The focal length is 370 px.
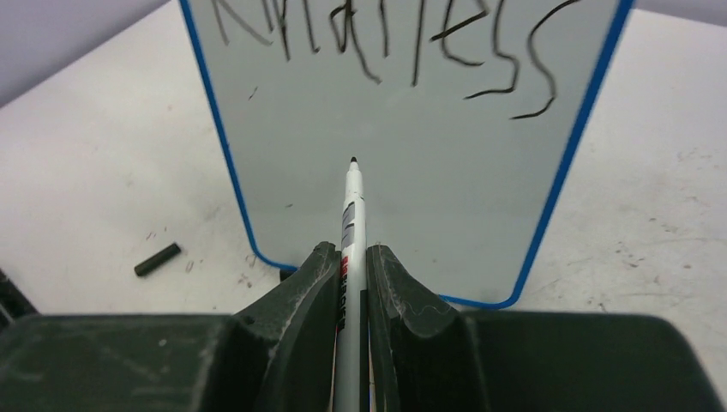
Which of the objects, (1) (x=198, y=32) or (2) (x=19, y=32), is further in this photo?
(2) (x=19, y=32)

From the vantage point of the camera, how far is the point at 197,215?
14.80 inches

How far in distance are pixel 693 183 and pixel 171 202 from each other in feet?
1.670

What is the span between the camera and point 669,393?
28mm

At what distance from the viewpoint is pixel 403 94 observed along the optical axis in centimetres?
19.5

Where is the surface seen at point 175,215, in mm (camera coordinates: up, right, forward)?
(-11, -190, 379)

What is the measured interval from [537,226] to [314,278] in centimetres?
17.2

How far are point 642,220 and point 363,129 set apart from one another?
0.900ft

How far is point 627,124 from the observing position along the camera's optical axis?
38.3 cm

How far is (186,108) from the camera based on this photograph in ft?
1.546

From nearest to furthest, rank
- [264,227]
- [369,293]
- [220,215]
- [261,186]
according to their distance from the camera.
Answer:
1. [369,293]
2. [261,186]
3. [264,227]
4. [220,215]

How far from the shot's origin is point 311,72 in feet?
0.658

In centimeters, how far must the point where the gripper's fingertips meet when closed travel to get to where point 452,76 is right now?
10.0

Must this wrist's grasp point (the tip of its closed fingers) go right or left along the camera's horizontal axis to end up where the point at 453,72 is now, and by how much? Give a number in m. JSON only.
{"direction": "right", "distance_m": 0.048}

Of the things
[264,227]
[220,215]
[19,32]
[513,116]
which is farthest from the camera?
[19,32]

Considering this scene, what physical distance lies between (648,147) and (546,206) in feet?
0.795

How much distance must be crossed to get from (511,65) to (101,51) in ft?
2.105

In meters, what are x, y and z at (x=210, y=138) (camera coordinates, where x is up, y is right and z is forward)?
(0.078, -0.176, 0.436)

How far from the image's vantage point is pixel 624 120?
38.7 centimetres

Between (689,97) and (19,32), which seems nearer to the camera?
(689,97)

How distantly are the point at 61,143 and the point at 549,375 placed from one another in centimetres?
58.7

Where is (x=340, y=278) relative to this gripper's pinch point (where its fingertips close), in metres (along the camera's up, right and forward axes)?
(-0.006, -0.004, -0.024)

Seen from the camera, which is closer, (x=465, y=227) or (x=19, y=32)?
(x=465, y=227)

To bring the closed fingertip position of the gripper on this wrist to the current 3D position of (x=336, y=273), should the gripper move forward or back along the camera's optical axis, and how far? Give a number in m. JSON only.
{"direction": "back", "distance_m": 0.036}

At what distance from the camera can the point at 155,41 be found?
0.569 metres

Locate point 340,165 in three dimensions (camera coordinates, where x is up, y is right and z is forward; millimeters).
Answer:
(25, -12, 234)

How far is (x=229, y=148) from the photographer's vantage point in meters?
0.249
